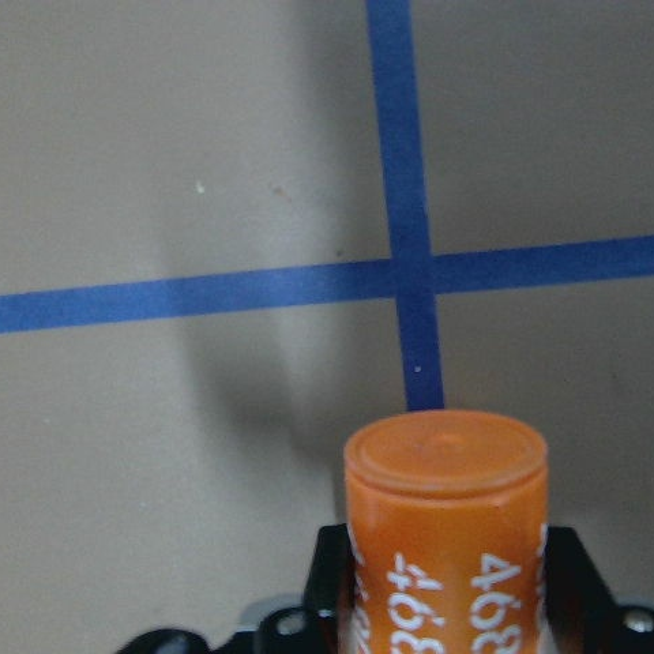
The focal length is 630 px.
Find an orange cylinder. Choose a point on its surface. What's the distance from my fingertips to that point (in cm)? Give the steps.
Where the fingertips would meet: at (452, 555), depth ≈ 16.0 cm
Orange cylinder: at (447, 500), depth ≈ 12.7 cm
Ahead = object depth − fingertip depth = 12.7 − 16.0 = -3.3 cm
Right of the fingertips ≈ -0.4 cm
Down from the fingertips ≈ -2.3 cm
Distance = √(ahead² + right² + down²) = √((-3.3)² + (-0.4)² + (-2.3)²) = 4.0 cm
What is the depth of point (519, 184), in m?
0.15
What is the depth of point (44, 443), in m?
0.17
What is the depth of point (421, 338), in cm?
16.2
